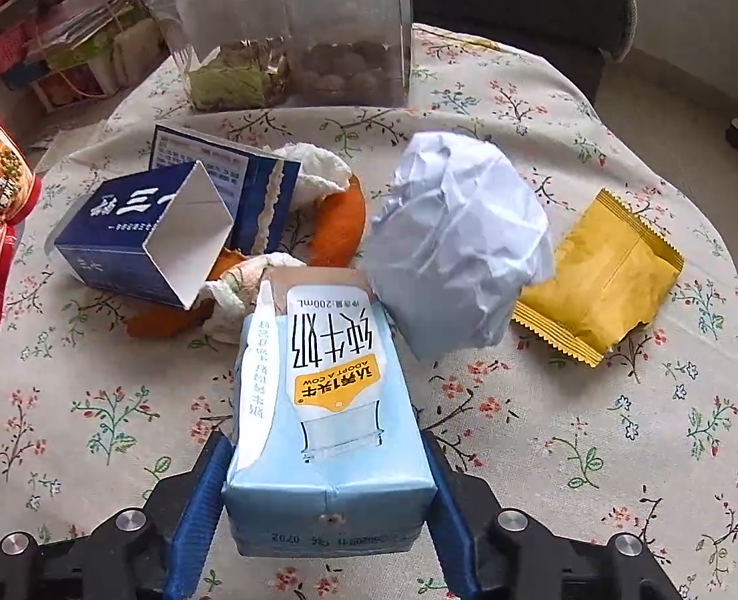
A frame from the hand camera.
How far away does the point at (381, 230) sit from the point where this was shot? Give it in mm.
142 mm.

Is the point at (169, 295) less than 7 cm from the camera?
No.

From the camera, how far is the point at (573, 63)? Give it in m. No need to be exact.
0.47 m.

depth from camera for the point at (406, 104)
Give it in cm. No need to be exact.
30 cm.

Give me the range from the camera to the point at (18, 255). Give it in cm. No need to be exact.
24 cm.

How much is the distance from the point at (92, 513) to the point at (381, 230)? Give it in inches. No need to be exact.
7 in.

